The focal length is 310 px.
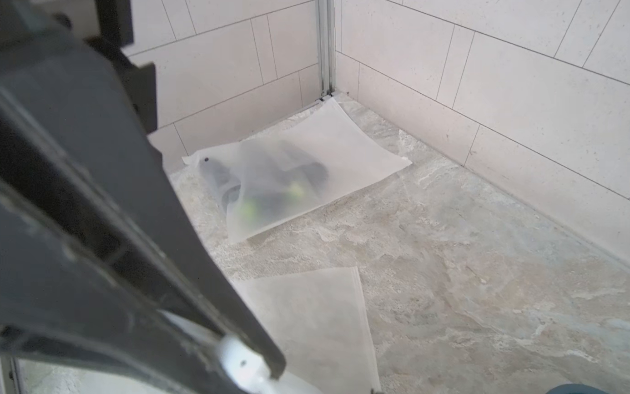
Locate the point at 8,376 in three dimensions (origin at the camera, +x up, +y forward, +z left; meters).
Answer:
(-0.208, 0.384, 0.376)

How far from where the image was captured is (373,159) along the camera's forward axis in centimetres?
58.8

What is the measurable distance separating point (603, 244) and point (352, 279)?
15.42 inches

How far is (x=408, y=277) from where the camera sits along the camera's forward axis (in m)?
0.425

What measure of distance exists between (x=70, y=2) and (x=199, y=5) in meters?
0.590

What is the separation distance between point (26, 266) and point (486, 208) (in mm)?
555

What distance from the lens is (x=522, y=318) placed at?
36.9cm

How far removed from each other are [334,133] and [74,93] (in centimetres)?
61.8

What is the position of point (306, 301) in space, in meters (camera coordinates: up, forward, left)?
(-0.138, 0.416, 0.012)

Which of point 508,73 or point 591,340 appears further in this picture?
point 508,73

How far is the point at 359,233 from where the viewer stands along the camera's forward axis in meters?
0.488

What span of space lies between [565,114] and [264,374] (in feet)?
1.742

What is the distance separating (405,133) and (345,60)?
23.5 cm

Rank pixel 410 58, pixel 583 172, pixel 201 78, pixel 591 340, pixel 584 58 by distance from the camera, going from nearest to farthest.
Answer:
1. pixel 591 340
2. pixel 584 58
3. pixel 583 172
4. pixel 410 58
5. pixel 201 78

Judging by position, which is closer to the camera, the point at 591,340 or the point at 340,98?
the point at 591,340

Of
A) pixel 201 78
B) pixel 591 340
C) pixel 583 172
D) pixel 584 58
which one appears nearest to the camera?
pixel 591 340

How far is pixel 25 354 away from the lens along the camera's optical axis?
8.4cm

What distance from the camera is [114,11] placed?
0.103 m

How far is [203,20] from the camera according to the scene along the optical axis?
2.019 ft

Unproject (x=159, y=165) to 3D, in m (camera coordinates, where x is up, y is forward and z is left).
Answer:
(0.006, 0.073, 0.035)

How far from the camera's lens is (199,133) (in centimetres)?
70.5

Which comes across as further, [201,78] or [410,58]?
[201,78]

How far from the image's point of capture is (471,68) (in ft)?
1.676
